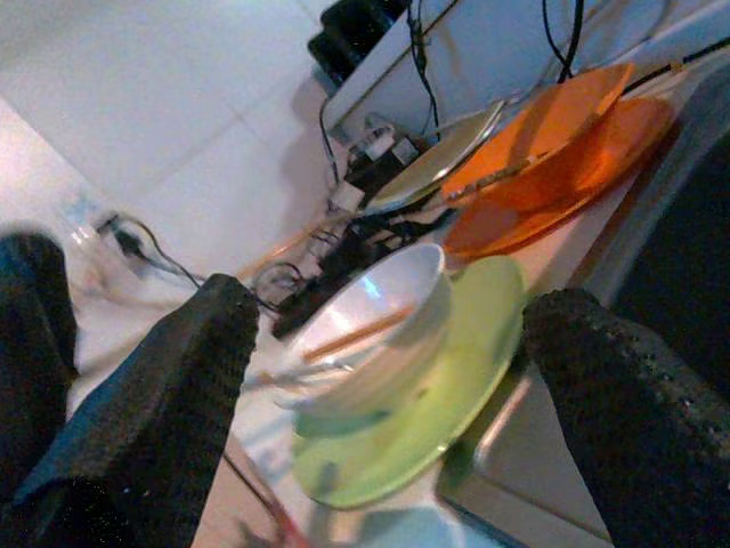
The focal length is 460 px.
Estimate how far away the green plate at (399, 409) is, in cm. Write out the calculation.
Real size: about 19.2 cm
Edges: (305, 492), (524, 300)
Size in the image = sqrt((524 - 305)^2 + (492 - 300)^2) = 291 px
Depth = focal length * real size / size in the image = 460 * 19.2 / 291 = 30.4 cm
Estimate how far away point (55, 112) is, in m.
0.725
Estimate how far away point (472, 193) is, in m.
0.376
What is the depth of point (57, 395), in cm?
12.8
